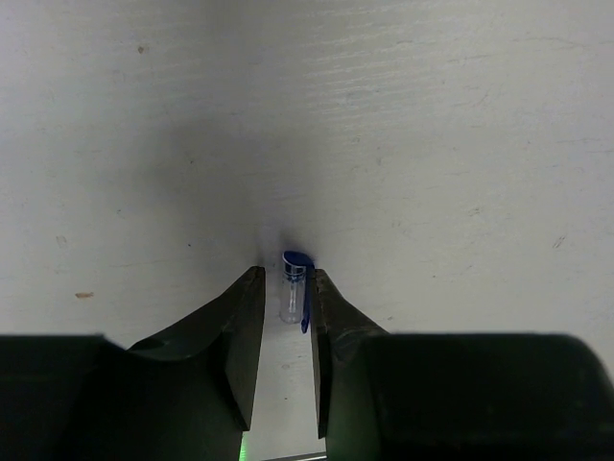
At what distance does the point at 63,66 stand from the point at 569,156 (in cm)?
16.2

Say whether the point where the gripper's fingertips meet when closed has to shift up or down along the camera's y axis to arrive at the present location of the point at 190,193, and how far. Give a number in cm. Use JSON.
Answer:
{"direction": "up", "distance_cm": 3.0}

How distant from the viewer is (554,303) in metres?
0.193

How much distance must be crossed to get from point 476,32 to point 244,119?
6.9cm

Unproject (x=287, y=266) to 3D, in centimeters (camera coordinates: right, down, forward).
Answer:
(-0.5, 1.3, 14.7)

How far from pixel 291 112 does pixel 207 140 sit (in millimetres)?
27

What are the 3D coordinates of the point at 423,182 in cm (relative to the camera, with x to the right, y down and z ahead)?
(4.4, -1.8, 13.3)

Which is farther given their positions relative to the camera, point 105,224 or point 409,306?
point 409,306

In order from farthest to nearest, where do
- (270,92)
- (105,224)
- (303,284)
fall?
(303,284) → (105,224) → (270,92)

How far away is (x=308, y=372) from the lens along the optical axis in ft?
0.684

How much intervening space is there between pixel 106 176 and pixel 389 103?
3.55 inches

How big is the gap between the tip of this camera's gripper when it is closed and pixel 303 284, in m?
0.010

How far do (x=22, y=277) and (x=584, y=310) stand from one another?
26.6cm

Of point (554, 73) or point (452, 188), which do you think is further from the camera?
point (452, 188)

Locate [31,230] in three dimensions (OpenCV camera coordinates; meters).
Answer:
(-0.092, -0.001, 0.128)

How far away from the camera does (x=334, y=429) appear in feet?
0.222

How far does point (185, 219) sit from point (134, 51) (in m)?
0.055

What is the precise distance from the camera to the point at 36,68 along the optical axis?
9.6 cm

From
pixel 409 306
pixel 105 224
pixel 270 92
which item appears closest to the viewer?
pixel 270 92

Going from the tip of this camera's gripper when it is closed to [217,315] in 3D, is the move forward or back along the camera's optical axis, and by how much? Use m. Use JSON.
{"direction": "back", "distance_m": 0.055}

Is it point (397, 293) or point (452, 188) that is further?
point (397, 293)

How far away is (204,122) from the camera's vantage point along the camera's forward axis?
110mm

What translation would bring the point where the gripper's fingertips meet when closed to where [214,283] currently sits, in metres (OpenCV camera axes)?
(-0.030, 0.004, 0.005)

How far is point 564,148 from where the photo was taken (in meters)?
0.130

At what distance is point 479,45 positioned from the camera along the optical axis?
10.4 cm

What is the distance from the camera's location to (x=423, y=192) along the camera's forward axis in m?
0.136

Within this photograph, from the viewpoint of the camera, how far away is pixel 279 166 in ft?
0.401
